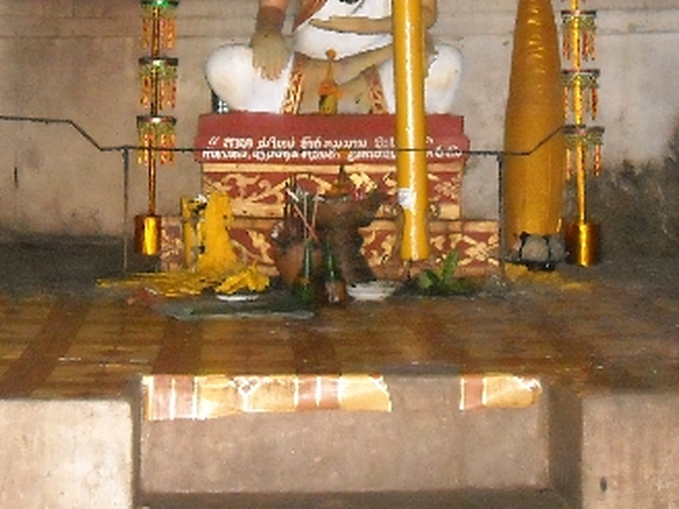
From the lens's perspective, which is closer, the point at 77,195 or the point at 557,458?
the point at 557,458

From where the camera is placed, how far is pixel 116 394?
3.19 m

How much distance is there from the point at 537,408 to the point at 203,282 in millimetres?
1462

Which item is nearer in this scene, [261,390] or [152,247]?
[261,390]

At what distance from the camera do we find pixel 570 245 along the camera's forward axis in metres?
5.44

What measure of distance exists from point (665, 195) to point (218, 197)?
7.09 feet

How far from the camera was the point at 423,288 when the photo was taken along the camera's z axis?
467 centimetres

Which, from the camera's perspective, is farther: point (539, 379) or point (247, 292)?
point (247, 292)

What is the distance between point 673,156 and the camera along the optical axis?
600cm

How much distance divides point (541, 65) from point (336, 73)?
744 millimetres

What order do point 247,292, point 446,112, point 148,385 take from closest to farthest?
point 148,385, point 247,292, point 446,112

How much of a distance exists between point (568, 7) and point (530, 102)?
80 centimetres

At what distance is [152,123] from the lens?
5.59 m

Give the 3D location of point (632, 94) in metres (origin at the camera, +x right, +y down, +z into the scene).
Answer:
(1.22, -0.67, 5.99)

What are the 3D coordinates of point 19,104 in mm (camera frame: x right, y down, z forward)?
(-1367, -641, 6143)

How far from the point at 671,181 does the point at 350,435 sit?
296 cm

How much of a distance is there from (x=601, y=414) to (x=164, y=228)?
2.18 meters

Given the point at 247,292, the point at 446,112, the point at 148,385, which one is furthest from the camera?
the point at 446,112

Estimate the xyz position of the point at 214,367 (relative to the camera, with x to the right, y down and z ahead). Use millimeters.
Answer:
(-301, 269, 3511)

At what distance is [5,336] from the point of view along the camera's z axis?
12.8 ft

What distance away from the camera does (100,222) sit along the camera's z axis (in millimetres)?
6163

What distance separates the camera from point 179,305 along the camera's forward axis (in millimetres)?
4340

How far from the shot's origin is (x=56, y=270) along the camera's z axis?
5242 millimetres
